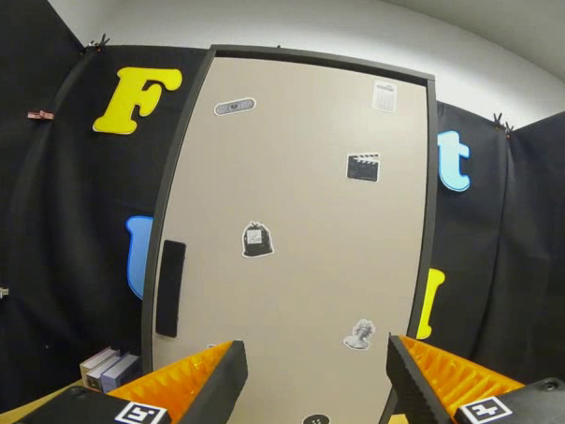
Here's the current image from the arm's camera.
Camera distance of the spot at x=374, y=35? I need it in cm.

About 121.4 cm

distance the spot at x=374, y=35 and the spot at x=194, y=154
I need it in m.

About 1.361 m

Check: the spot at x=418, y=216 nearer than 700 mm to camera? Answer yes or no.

Yes

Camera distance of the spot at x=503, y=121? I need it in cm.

About 105.0 cm

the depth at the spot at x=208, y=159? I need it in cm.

About 37.6 cm

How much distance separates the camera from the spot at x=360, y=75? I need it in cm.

About 40.1 cm

